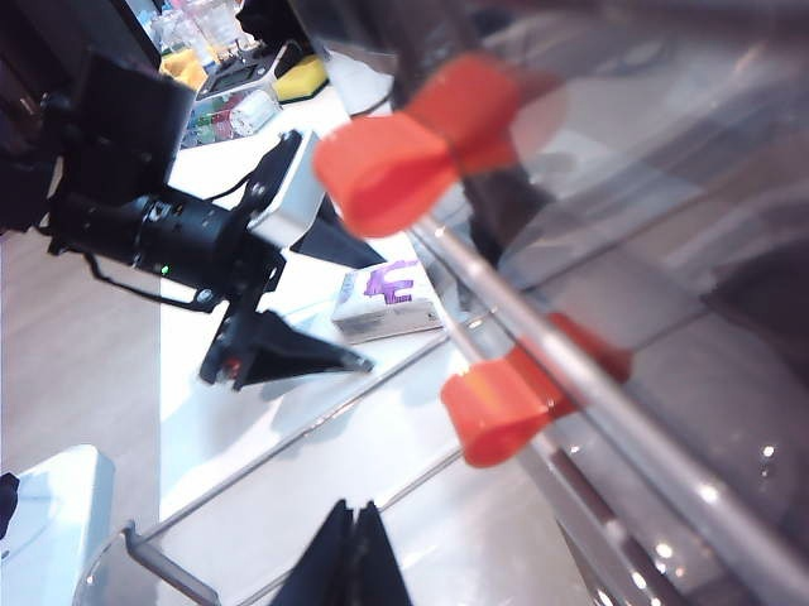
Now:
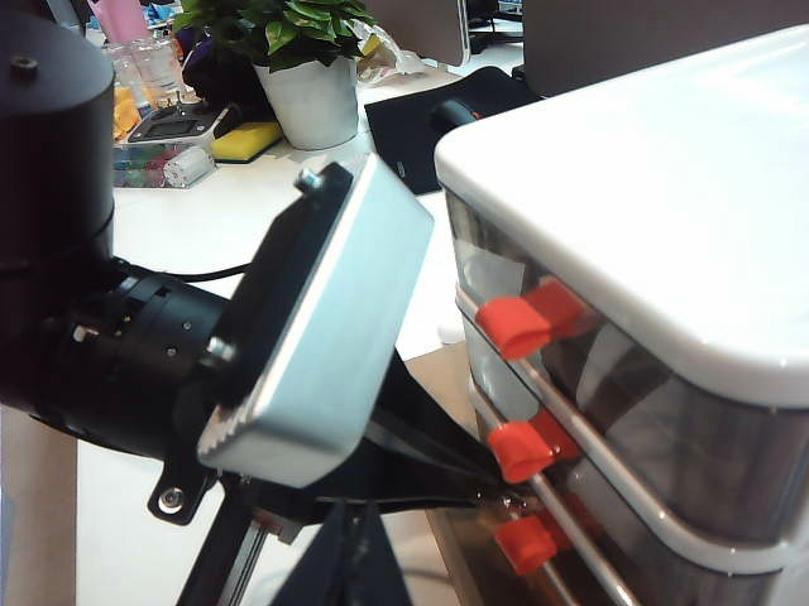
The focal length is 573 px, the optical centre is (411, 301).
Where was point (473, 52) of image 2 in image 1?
out of view
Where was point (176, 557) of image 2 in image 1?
[256, 509]
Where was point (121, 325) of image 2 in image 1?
moved
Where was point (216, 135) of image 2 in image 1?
[278, 75]
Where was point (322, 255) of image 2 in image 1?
moved
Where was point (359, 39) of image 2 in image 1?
out of view
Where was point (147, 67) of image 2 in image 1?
[207, 24]
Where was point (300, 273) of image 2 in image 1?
moved
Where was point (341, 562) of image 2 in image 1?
on the gripper
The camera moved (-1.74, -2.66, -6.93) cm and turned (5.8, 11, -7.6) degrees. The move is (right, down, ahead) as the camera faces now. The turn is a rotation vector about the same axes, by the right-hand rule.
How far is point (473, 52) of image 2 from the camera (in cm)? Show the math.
Match in image 1: out of view, so can't triangulate
Depth ≈ 124.5 cm
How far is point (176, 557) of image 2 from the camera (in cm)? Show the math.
Match in image 1: (256, 509)
Lens distortion: small
Without the rotation = (256, 509) rotated by (-5.8, -11, 7.6) degrees = (85, 564)
Disparity in x = 85 - 176 = -91 px
Pixels from centre = 85 - 411 = -326 px
Depth = (focal length * move right - pixels from centre * move ahead) / disparity = (573 * (-1.74) - (-326) * (-6.93)) / (-91) = (-997.02 - 2259.18) / (-91) = -3256.2 / (-91) = 35.8 cm
